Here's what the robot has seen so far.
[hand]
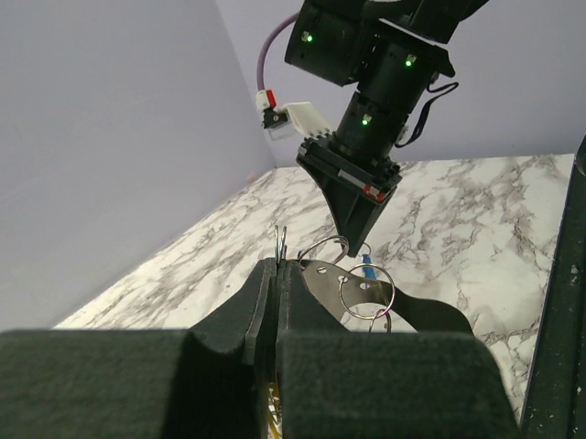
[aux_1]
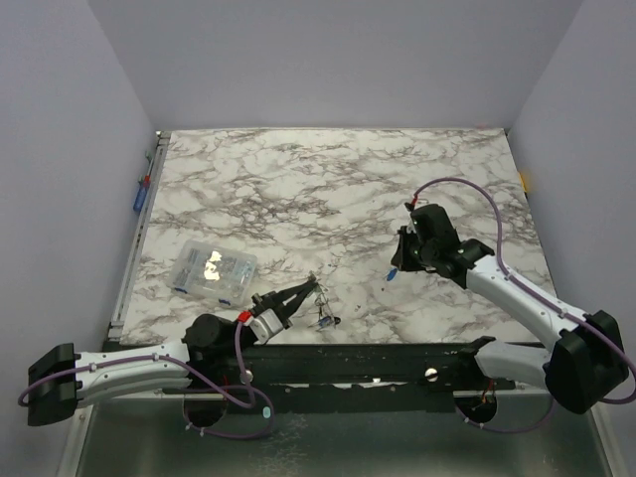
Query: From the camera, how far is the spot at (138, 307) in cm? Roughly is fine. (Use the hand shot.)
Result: 62 cm
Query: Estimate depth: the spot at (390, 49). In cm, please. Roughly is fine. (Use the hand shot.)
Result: 29 cm
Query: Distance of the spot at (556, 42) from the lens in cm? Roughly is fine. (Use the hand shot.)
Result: 56 cm
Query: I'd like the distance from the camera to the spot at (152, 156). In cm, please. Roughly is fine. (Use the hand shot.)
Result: 79 cm
